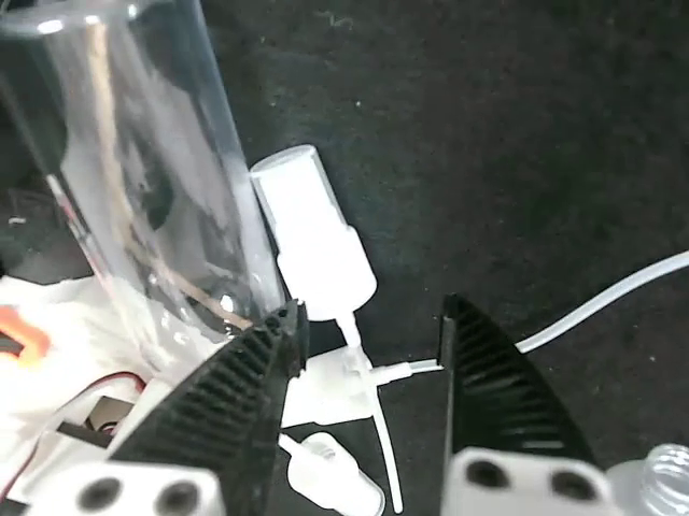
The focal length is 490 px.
The z-distance from the camera to pixel x=630, y=418 is 153 mm.
Along the optical axis, pixel x=313, y=460 is offset behind pixel x=558, y=139 by 79 mm.
The picture puts pixel x=311, y=273 at a depth of 130 mm.
A straight line from pixel x=558, y=139 to pixel x=313, y=460 would be 145 mm long.
From the lens, pixel x=587, y=224 is about 121 mm away.
Pixel x=261, y=102 has a depth from the camera of 118 mm.
